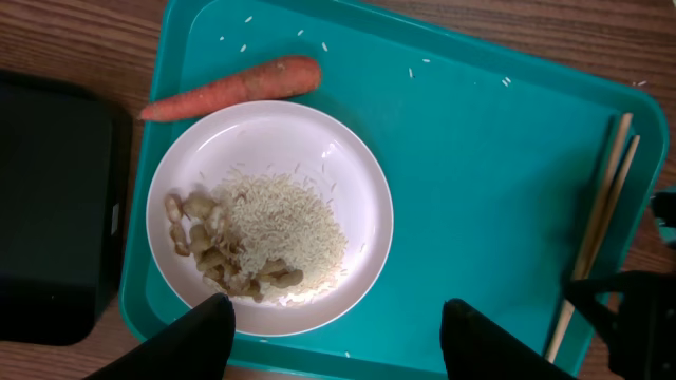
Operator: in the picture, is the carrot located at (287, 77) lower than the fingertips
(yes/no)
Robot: no
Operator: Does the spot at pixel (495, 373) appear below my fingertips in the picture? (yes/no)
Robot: yes
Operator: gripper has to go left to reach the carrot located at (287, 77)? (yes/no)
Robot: yes
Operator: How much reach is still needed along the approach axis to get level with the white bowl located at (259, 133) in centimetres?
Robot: 18.1
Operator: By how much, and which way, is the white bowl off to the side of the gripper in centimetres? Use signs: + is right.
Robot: -6.0
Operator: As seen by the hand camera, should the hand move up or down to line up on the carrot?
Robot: up
